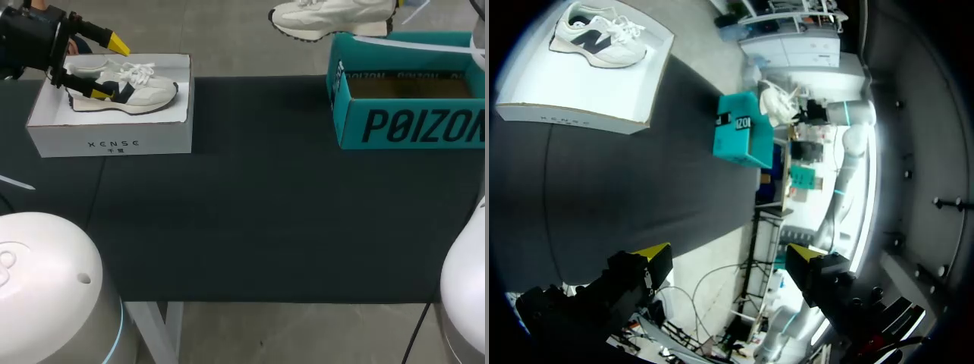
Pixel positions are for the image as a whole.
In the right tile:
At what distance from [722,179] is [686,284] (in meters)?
1.639

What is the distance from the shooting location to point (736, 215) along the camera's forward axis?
0.950 m

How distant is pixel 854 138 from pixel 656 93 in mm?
618

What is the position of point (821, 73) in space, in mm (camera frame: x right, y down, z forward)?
(1887, -2340, 2313)

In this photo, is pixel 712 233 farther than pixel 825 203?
No

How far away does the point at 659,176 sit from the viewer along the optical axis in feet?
1.454

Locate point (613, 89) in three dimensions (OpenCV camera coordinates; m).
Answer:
(-0.288, -0.233, 0.255)

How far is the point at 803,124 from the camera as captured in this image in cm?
300.4

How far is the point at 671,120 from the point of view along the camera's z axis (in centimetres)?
44.8

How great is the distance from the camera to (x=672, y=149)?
47.5cm

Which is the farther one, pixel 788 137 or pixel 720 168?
pixel 788 137

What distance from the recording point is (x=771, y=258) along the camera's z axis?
336.2 cm

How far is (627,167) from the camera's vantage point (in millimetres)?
345

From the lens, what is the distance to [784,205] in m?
2.687

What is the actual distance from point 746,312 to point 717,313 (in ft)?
5.355

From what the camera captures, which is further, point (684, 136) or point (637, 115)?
point (684, 136)

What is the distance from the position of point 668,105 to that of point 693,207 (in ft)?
1.238
